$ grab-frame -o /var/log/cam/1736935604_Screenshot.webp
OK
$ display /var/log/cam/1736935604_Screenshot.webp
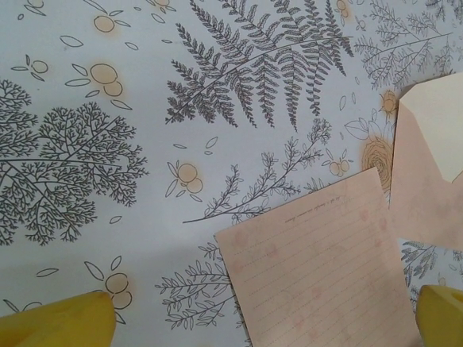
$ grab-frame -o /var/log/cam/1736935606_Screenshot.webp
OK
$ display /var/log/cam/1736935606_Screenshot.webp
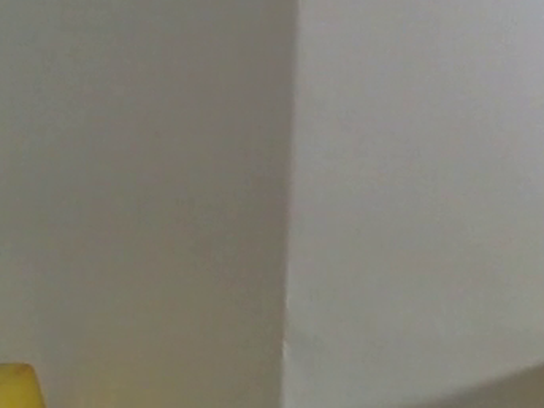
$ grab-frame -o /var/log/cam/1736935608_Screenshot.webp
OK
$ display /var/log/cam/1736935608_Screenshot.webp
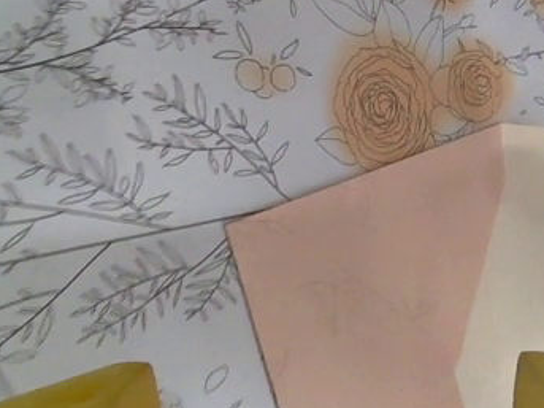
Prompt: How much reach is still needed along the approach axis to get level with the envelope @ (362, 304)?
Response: about 8.5 cm

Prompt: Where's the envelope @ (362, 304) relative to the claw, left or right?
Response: right

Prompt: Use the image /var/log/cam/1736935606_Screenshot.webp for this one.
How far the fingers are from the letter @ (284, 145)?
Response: about 3.7 cm

